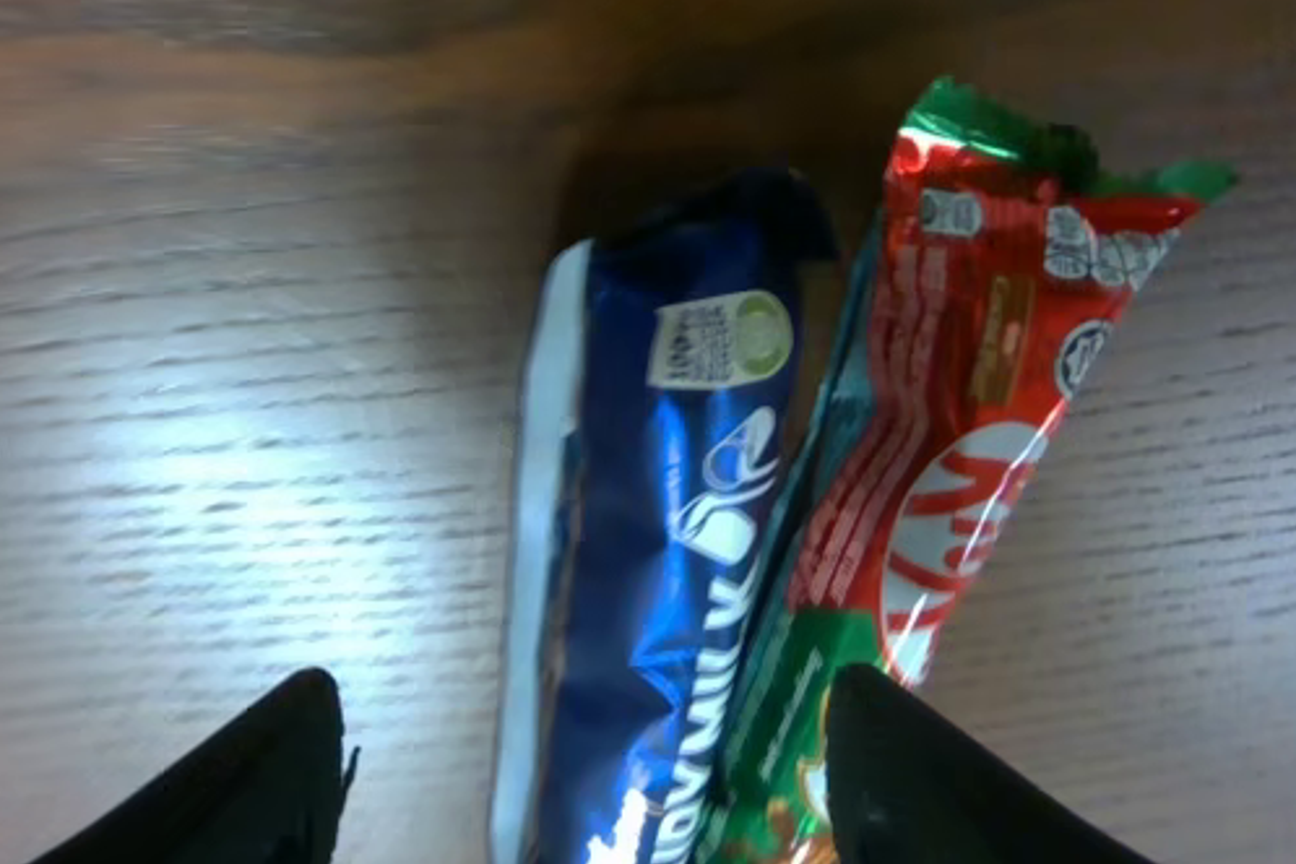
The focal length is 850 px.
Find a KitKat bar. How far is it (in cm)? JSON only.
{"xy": [1024, 240], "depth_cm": 9.2}
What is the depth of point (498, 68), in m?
0.104
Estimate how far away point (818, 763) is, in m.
0.123
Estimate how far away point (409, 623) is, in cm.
14.1
